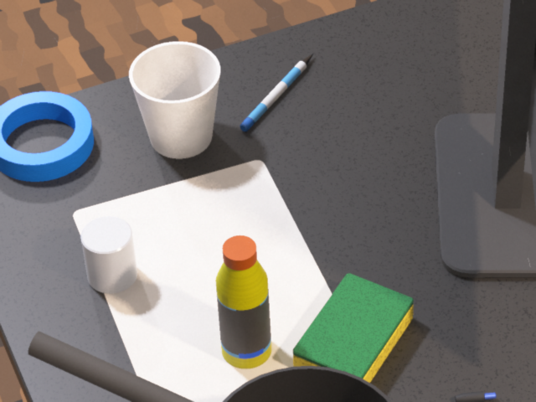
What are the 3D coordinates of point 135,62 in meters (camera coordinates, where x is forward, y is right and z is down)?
(1.834, -0.133, -0.139)

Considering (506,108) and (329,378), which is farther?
(506,108)

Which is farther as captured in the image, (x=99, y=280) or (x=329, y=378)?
(x=99, y=280)

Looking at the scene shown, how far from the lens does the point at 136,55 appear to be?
3.18 m

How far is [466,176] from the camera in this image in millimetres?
1818

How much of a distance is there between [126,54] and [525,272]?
1.56 metres

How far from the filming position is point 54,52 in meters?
3.19

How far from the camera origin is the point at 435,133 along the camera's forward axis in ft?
6.12

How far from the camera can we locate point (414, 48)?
1969mm

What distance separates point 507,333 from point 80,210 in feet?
1.45

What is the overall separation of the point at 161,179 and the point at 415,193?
0.26m

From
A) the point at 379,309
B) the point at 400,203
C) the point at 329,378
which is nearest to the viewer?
the point at 329,378

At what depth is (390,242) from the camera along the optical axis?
5.818 feet

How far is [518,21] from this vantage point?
1613 mm

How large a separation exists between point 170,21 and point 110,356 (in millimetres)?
1618

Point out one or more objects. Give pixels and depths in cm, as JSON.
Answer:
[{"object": "bottle", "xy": [243, 305], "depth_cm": 160.6}, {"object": "sponge", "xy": [355, 328], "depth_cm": 166.3}]

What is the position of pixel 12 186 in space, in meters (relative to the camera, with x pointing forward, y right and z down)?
(1.846, -0.258, -0.015)

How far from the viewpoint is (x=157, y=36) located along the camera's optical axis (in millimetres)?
3211
